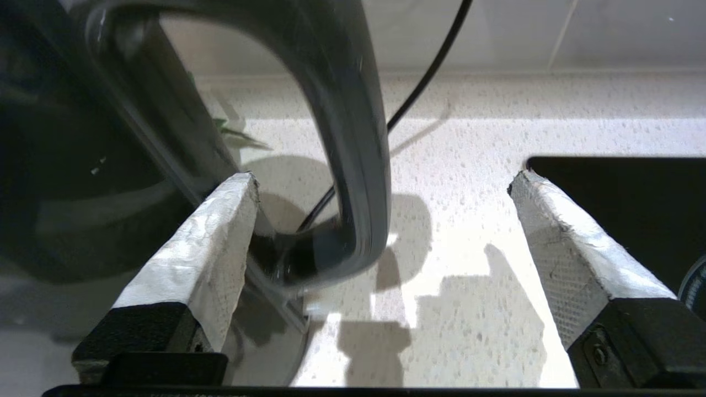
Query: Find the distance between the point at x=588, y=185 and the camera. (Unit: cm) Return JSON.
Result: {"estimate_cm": 28.2}
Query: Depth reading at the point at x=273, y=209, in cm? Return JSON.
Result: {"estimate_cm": 29.5}
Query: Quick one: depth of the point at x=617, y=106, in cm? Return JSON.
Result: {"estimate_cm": 31.6}
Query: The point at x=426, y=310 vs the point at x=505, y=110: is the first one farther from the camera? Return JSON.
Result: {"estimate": false}
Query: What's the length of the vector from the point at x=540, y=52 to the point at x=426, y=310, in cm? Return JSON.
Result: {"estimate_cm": 23.0}
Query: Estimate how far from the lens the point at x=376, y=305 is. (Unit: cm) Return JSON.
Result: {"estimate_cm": 24.2}
